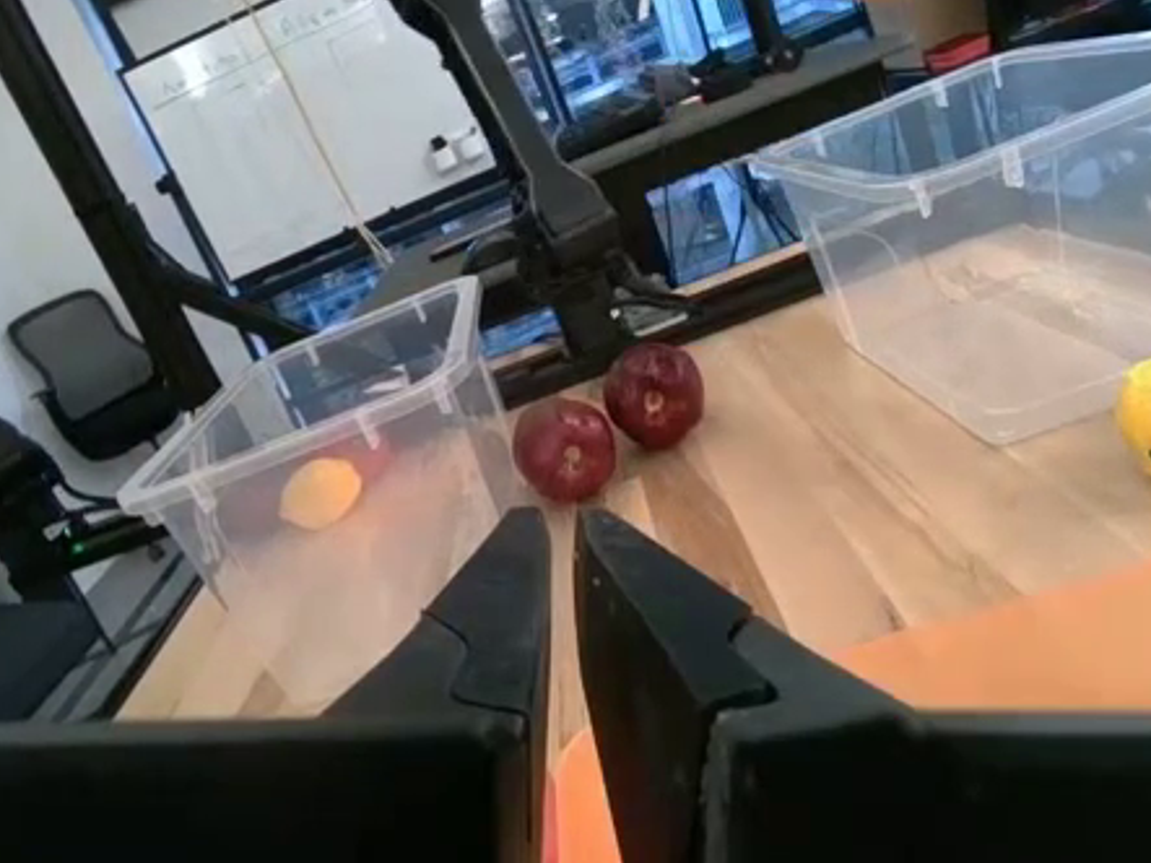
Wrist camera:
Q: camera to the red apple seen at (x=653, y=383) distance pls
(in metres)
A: Estimated at 0.558 metres.
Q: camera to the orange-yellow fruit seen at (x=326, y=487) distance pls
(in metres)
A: Estimated at 0.406 metres.
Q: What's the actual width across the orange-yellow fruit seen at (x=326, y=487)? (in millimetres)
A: I'd say 36 millimetres.
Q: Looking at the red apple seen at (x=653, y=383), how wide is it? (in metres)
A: Probably around 0.066 metres.
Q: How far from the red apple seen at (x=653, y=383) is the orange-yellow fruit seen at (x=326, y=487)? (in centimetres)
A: I get 24.5 centimetres.
